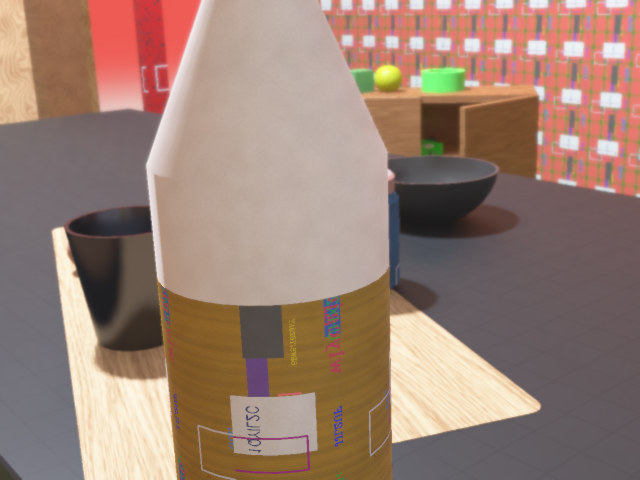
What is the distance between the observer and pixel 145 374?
54.4 centimetres

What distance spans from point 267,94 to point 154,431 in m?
0.294

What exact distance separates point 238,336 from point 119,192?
86.0 cm

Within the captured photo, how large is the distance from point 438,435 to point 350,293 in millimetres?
236

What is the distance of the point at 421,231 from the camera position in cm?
84.2

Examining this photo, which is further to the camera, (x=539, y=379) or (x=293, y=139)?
(x=539, y=379)

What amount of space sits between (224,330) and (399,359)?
324mm

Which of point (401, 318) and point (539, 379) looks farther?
point (401, 318)

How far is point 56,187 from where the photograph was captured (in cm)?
110.8

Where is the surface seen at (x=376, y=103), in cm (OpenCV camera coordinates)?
(13.6, -32.8, 199.7)

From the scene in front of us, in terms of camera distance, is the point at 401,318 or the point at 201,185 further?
the point at 401,318

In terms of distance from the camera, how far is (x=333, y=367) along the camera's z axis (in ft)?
0.816

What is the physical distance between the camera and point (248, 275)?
0.236m

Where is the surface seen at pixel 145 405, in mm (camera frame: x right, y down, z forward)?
(-105, 100, 503)

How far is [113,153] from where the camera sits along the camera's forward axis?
4.394ft

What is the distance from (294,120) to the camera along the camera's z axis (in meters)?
0.231

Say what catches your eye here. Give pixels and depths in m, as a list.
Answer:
- cup (118, 276): 0.556 m

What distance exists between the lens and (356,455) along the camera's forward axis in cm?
26.2
